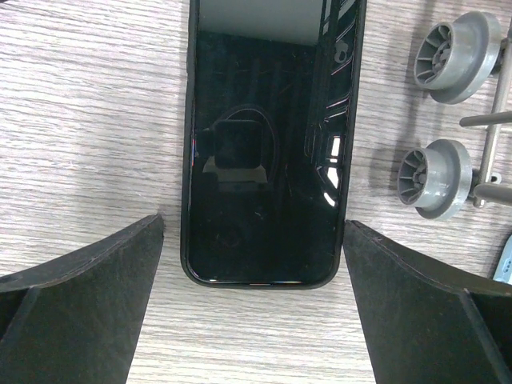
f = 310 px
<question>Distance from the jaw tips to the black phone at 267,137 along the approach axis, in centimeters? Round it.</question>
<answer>3</answer>
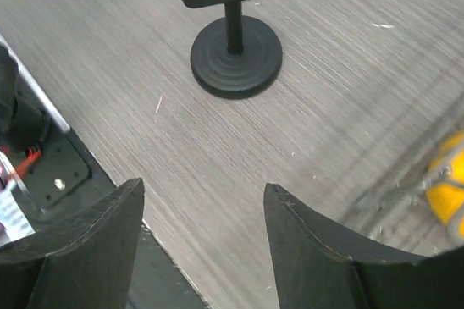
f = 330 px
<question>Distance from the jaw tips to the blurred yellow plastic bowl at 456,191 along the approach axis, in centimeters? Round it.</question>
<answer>6</answer>
